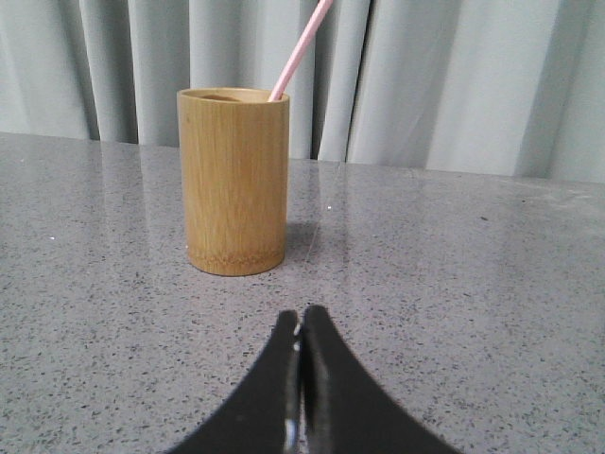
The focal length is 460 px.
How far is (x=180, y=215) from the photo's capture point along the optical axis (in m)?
0.457

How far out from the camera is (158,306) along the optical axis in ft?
1.001

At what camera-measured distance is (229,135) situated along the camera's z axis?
304 millimetres

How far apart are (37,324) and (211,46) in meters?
0.487

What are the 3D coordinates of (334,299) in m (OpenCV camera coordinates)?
(0.024, 0.058, 0.324)

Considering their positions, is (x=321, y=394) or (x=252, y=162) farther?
(x=252, y=162)

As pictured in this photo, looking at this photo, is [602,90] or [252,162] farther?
[602,90]

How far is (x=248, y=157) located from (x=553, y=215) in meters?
0.370

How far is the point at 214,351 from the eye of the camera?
26.6 cm

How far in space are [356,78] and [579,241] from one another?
0.353 m

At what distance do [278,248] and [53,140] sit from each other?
524 millimetres

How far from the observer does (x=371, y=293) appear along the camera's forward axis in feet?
1.097

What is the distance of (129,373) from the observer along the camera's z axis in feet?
0.807

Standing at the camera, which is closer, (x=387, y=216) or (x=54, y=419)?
(x=54, y=419)

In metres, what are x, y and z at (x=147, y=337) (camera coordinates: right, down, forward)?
(-0.089, 0.071, 0.275)

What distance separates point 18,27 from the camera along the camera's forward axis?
2.234 feet

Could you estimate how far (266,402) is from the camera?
0.241ft
